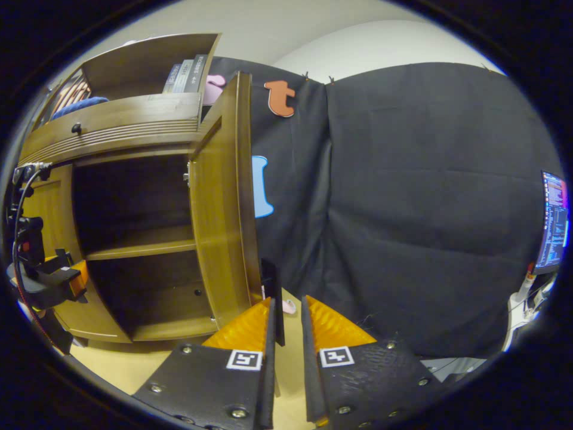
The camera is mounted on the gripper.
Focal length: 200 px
Measured from the camera, the point at (268,220) sits behind the point at (233,141) by 74.3 centimeters.
Measured from the camera, the point at (179,125) sits behind the point at (319,330) by 20.3 centimeters.
Measured from the camera, the point at (345,125) sits behind the point at (185,292) by 29.6 centimeters.
The actual distance between the point at (345,125) and the point at (268,220) is close to 70.3 centimeters.
From the viewpoint of this photo, the point at (418,159) is 60.3 centimeters away.
The real-world distance between the point at (418,159) and the point at (179,125) is approximately 80.5 centimeters.
